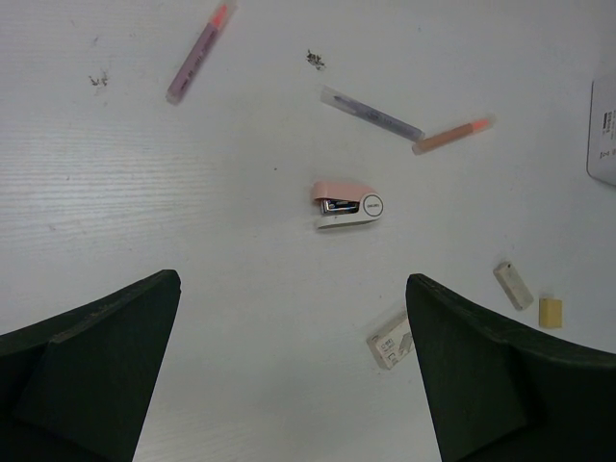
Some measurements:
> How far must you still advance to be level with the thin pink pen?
Roughly 226 millimetres ahead of the tips.
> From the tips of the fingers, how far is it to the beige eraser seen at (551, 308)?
roughly 405 millimetres
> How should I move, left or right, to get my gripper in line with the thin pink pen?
Hmm, left.
